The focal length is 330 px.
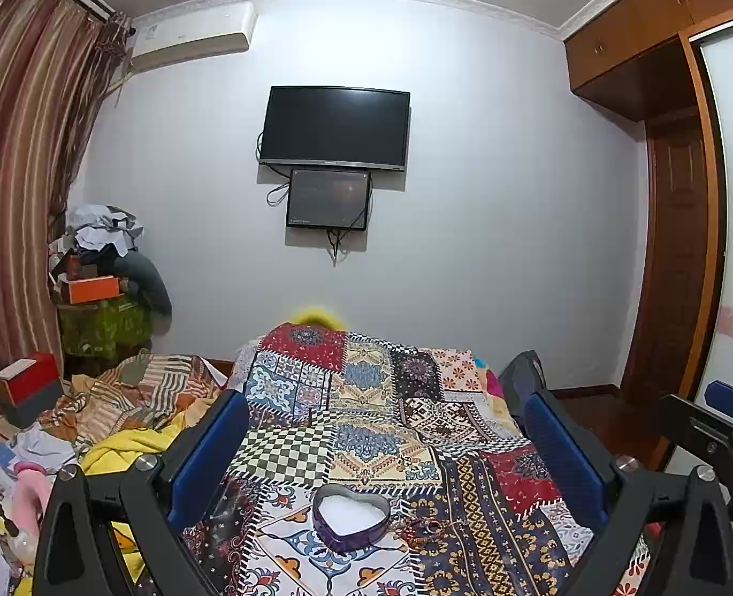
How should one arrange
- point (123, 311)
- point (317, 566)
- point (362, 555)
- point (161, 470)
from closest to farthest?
point (161, 470) → point (317, 566) → point (362, 555) → point (123, 311)

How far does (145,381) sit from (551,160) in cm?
221.5

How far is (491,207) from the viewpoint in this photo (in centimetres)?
159.0

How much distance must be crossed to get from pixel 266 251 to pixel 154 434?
1.196 m

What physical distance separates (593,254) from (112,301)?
265.5 centimetres

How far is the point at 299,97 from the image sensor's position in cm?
139.6

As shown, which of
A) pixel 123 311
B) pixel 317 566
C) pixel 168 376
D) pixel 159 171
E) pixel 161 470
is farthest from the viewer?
pixel 159 171

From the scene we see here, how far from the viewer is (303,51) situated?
140.6 cm

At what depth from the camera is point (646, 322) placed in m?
1.546

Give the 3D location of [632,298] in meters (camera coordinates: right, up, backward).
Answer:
(1.802, -0.002, -1.697)

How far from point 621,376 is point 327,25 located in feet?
9.653

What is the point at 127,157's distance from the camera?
4.782ft

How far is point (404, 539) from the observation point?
0.327 metres

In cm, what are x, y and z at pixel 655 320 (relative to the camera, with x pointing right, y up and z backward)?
(180.4, -14.2, -146.8)

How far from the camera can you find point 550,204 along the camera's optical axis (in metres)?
1.593

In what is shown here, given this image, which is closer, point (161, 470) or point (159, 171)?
point (161, 470)

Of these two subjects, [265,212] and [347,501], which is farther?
[265,212]

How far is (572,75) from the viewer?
140.6 centimetres

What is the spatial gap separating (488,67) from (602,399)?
2.232 m

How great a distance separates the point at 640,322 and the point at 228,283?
2.535 m

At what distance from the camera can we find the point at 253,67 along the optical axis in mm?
1413

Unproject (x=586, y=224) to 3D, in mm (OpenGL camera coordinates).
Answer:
(1312, 448, -1616)

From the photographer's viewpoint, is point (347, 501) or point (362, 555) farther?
point (347, 501)
